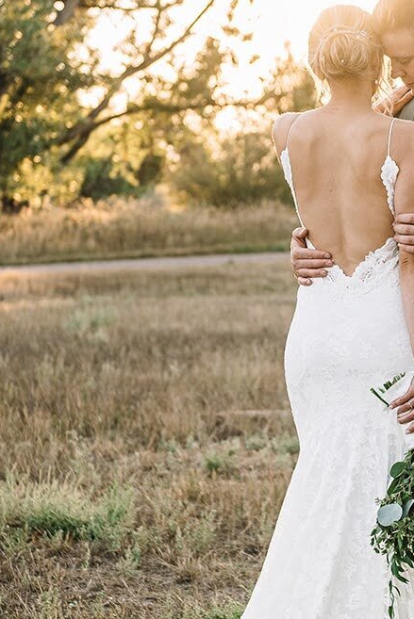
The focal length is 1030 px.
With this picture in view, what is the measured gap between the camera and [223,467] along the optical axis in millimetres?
7771

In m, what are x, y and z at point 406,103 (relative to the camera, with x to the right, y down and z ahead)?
(0.81, -0.84, 4.07)

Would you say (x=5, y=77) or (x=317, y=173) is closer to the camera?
(x=317, y=173)

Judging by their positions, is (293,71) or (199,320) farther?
(293,71)

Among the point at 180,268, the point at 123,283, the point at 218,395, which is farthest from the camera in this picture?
the point at 180,268

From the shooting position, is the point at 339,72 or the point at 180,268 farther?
the point at 180,268

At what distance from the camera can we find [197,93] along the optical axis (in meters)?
31.8

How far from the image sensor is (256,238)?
33.6 meters

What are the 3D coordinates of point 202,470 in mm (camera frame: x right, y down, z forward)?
(-24, 1178, 7694)

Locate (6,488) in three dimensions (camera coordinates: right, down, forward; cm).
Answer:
(-131, 117, 705)

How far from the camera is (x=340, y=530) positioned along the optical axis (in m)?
3.84

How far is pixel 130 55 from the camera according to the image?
31203 millimetres

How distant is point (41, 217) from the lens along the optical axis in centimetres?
3113

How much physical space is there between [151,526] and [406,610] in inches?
119

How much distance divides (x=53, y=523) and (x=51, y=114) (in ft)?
83.3

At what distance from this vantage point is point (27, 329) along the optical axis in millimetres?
13249

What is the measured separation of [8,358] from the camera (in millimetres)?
11327

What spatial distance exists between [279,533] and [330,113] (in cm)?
162

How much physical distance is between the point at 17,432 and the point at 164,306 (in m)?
7.78

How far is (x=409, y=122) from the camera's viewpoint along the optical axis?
11.9ft

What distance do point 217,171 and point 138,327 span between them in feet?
104

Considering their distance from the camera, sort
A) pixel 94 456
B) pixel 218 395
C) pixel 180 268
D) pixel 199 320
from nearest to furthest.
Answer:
pixel 94 456
pixel 218 395
pixel 199 320
pixel 180 268

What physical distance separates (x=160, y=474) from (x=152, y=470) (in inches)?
7.2
